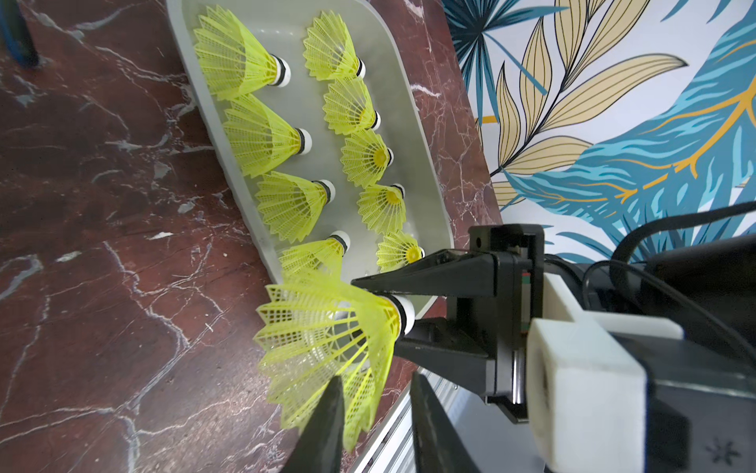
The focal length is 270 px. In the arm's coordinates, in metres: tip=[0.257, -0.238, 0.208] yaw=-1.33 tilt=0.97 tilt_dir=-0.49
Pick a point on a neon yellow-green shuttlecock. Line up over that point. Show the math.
Neon yellow-green shuttlecock: at (292, 199)
Where the gripper would land: (222, 330)
Error right in the image ≈ 0.040 m
Error up in the image ≈ 0.113 m
Image right, in the arm's axes = (cos(yaw), sin(yaw)) = (cos(-1.33), sin(-1.33)) = (0.238, -0.971)
Image up, in the arm's axes = (-sin(yaw), cos(yaw)) = (0.971, 0.238)
Move = error right × image right + error up × image up = 0.040 × (0.238, -0.971) + 0.113 × (0.971, 0.238) = (0.119, -0.012) m
Goal = tip + move = (0.257, -0.238) + (0.119, -0.012) = (0.376, -0.250) m
Distance to move = √(0.119² + (-0.012)²) = 0.120 m
Lined up to begin with (within 0.02 m)? 0.120 ≥ 0.02, so no
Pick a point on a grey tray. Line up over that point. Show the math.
Grey tray: at (277, 20)
Where the gripper would land: (222, 330)
Error right in the image ≈ 0.017 m
Error up in the image ≈ 0.296 m
Image right, in the arm's axes = (cos(yaw), sin(yaw)) = (cos(-1.33), sin(-1.33)) = (0.238, -0.971)
Image up, in the arm's axes = (-sin(yaw), cos(yaw)) = (0.971, 0.238)
Move = error right × image right + error up × image up = 0.017 × (0.238, -0.971) + 0.296 × (0.971, 0.238) = (0.291, 0.054) m
Goal = tip + move = (0.257, -0.238) + (0.291, 0.054) = (0.548, -0.184) m
Distance to move = √(0.291² + 0.054²) = 0.296 m
Lined up to begin with (within 0.02 m)? 0.296 ≥ 0.02, so no
